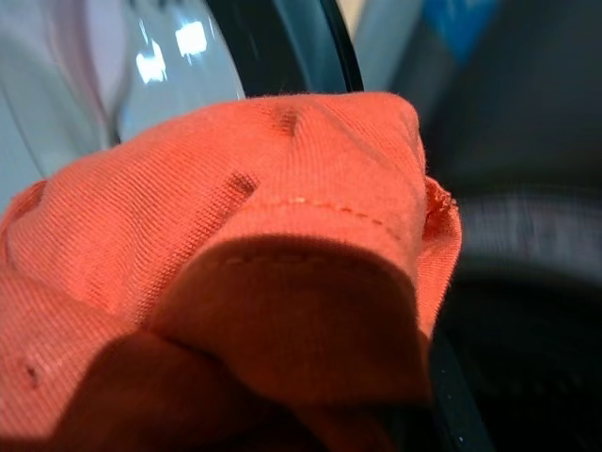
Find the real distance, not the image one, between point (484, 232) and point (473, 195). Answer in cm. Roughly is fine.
2
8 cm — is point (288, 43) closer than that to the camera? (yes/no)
No.
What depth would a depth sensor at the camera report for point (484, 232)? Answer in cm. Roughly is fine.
17
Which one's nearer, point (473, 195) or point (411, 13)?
point (473, 195)
